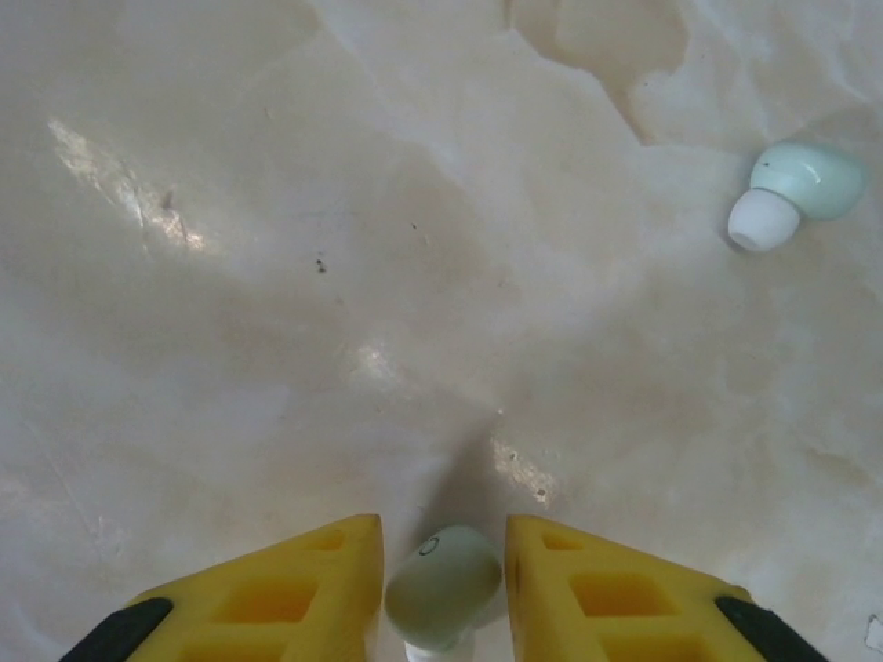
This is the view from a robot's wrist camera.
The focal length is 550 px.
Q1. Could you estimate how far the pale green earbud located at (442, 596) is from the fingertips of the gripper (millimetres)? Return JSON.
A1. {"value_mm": 9}

